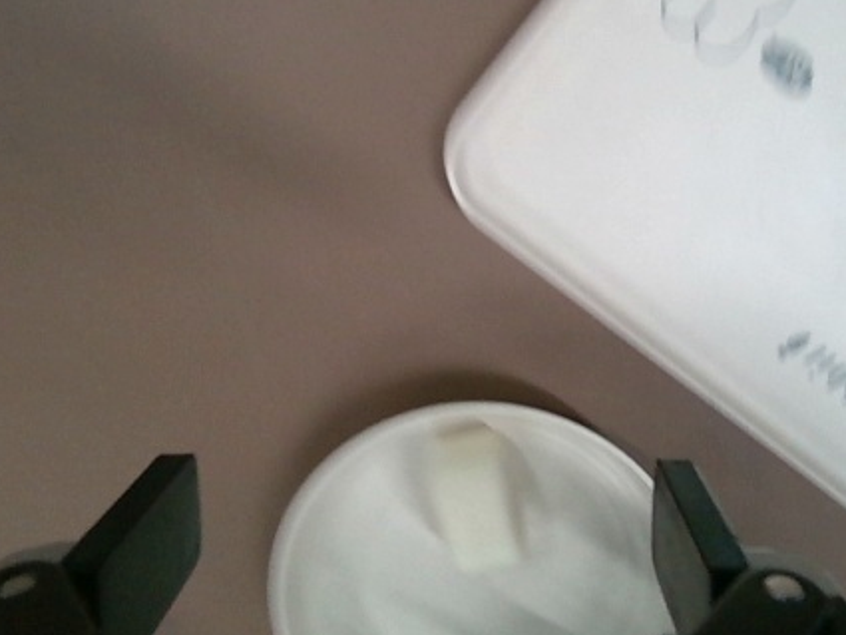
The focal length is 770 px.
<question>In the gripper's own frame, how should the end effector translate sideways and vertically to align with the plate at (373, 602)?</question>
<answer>4.0 centimeters left / 15.0 centimeters down</answer>
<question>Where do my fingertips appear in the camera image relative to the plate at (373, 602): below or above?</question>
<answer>above</answer>
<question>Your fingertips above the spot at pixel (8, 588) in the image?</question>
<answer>yes</answer>
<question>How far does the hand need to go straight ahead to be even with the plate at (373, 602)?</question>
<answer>20.4 centimeters</answer>
